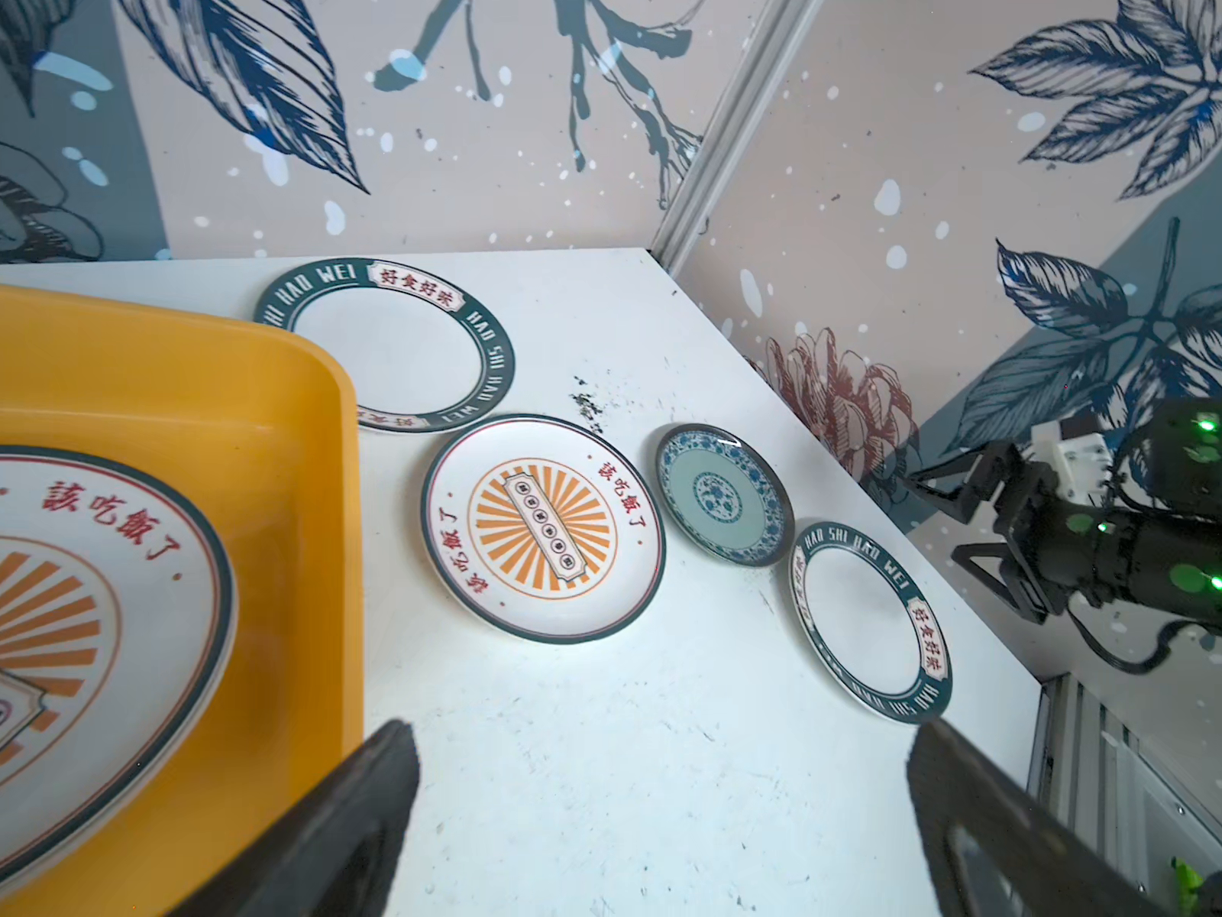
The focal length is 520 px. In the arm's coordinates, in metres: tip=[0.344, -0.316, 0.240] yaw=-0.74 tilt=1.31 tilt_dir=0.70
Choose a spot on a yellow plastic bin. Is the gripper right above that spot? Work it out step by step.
Yellow plastic bin: pixel (214, 403)
Where the gripper would land: below the image
Error right in the image ≈ -0.192 m
Error up in the image ≈ 0.205 m
Image right, in the arm's axes = (cos(yaw), sin(yaw)) = (cos(-0.74), sin(-0.74)) = (0.738, -0.674)
Image up, in the arm's axes = (-sin(yaw), cos(yaw)) = (0.674, 0.738)
Move = error right * image right + error up * image up = -0.192 * (0.738, -0.674) + 0.205 * (0.674, 0.738) = (-0.004, 0.281) m
New position = tip + move = (0.344, -0.316) + (-0.004, 0.281) = (0.340, -0.035) m
Length of the move = sqrt((-0.004)^2 + 0.281^2) = 0.281 m
Lined up (within 0.02 m)? 0.281 >= 0.02, so no
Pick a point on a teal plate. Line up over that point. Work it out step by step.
Teal plate: pixel (722, 488)
Where the gripper would land: below the image
Error right in the image ≈ 0.178 m
Error up in the image ≈ 0.306 m
Image right, in the arm's axes = (cos(yaw), sin(yaw)) = (cos(-0.74), sin(-0.74)) = (0.738, -0.674)
Image up, in the arm's axes = (-sin(yaw), cos(yaw)) = (0.674, 0.738)
Move = error right * image right + error up * image up = 0.178 * (0.738, -0.674) + 0.306 * (0.674, 0.738) = (0.338, 0.106) m
New position = tip + move = (0.344, -0.316) + (0.338, 0.106) = (0.682, -0.210) m
Length of the move = sqrt(0.338^2 + 0.106^2) = 0.354 m
Lined up before moving (within 0.02 m)? 0.354 >= 0.02, so no
